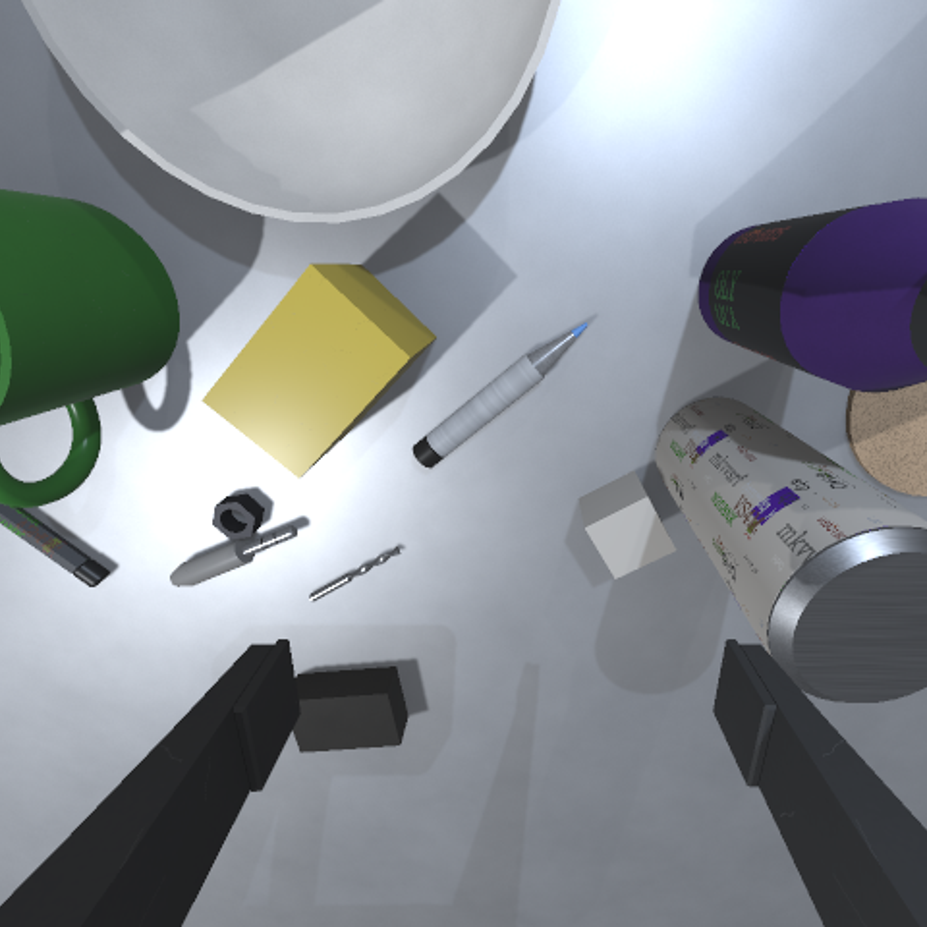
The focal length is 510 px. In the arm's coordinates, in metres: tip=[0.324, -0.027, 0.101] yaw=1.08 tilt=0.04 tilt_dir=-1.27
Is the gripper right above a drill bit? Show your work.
Drill bit: pixel (350, 576)
Spot straight below the gripper: (522, 429)
Offset right in the image ≈ -0.089 m
Offset up in the image ≈ -0.082 m
Image right, in the arm's axes = (cos(yaw), sin(yaw)) = (cos(1.08), sin(1.08)) = (0.471, 0.882)
Image up, in the arm's axes = (-sin(yaw), cos(yaw)) = (-0.882, 0.471)
Move = offset right × image right + offset up × image up = -0.089 × (0.471, 0.882) + (-0.082) × (-0.882, 0.471) = (0.030, -0.117) m
Goal = tip + move = (0.324, -0.027) + (0.030, -0.117) = (0.354, -0.144) m
Length of the move = √(0.030² + (-0.117)²) = 0.121 m
Lined up (within 0.02 m)? 0.121 ≥ 0.02, so no
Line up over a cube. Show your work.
Cube: pixel (624, 526)
Spot straight below the gripper: (522, 429)
Offset right in the image ≈ 0.048 m
Offset up in the image ≈ -0.034 m
Image right, in the arm's axes = (cos(yaw), sin(yaw)) = (cos(1.08), sin(1.08)) = (0.471, 0.882)
Image up, in the arm's axes = (-sin(yaw), cos(yaw)) = (-0.882, 0.471)
Move = offset right × image right + offset up × image up = 0.048 × (0.471, 0.882) + (-0.034) × (-0.882, 0.471) = (0.053, 0.026) m
Goal = tip + move = (0.324, -0.027) + (0.053, 0.026) = (0.377, -0.001) m
Length of the move = √(0.053² + 0.026²) = 0.059 m
Already lined up (within 0.02 m)? 0.059 ≥ 0.02, so no
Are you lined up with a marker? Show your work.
Marker: pixel (491, 400)
Spot straight below the gripper: (522, 429)
Offset right in the image ≈ -0.013 m
Offset up in the image ≈ 0.017 m
Image right, in the arm's axes = (cos(yaw), sin(yaw)) = (cos(1.08), sin(1.08)) = (0.471, 0.882)
Image up, in the arm's axes = (-sin(yaw), cos(yaw)) = (-0.882, 0.471)
Move = offset right × image right + offset up × image up = -0.013 × (0.471, 0.882) + 0.017 × (-0.882, 0.471) = (-0.021, -0.003) m
Goal = tip + move = (0.324, -0.027) + (-0.021, -0.003) = (0.303, -0.030) m
Length of the move = √((-0.021)² + (-0.003)²) = 0.021 m
Lined up (within 0.02 m)? 0.021 ≥ 0.02, so no
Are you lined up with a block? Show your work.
Block: pixel (319, 364)
Spot straight below the gripper: (522, 429)
Offset right in the image ≈ -0.071 m
Offset up in the image ≈ 0.039 m
Image right, in the arm's axes = (cos(yaw), sin(yaw)) = (cos(1.08), sin(1.08)) = (0.471, 0.882)
Image up, in the arm's axes = (-sin(yaw), cos(yaw)) = (-0.882, 0.471)
Move = offset right × image right + offset up × image up = -0.071 × (0.471, 0.882) + 0.039 × (-0.882, 0.471) = (-0.068, -0.044) m
Goal = tip + move = (0.324, -0.027) + (-0.068, -0.044) = (0.256, -0.071) m
Length of the move = √((-0.068)² + (-0.044)²) = 0.081 m
Lined up (within 0.02 m)? 0.081 ≥ 0.02, so no
